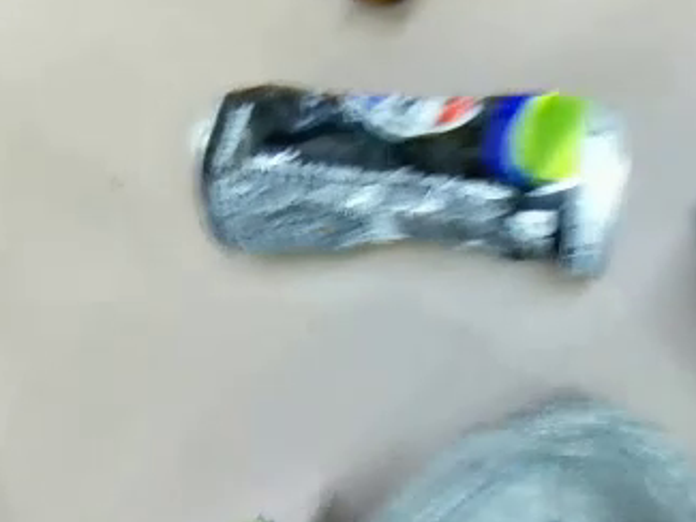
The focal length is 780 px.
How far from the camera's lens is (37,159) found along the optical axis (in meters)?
0.326

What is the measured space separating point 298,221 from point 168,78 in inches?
4.50

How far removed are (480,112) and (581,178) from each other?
0.136ft

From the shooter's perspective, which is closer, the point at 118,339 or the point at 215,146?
the point at 215,146

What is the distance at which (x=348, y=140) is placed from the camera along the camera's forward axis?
235 millimetres

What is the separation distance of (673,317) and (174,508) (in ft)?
0.650

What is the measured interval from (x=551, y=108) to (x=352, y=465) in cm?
14.1

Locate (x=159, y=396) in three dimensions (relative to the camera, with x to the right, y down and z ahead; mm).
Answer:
(-74, 52, 293)

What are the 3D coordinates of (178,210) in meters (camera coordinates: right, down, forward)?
(-0.067, -0.020, 0.303)

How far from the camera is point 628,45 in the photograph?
0.880ft

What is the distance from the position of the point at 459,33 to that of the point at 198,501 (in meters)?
0.205

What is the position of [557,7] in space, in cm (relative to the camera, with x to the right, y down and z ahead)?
(7.9, -9.7, 27.7)

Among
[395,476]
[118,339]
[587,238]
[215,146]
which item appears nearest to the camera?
[587,238]

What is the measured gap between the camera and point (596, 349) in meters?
0.255

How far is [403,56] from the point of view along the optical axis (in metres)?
0.290

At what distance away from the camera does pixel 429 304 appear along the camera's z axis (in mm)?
273

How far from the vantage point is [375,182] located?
23.0 centimetres

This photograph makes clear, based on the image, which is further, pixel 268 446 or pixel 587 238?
pixel 268 446

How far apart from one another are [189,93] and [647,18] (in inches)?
7.22

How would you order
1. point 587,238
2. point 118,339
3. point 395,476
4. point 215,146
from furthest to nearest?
point 118,339, point 395,476, point 215,146, point 587,238

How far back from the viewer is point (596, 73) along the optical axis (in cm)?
27.0

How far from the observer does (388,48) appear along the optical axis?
0.292 metres
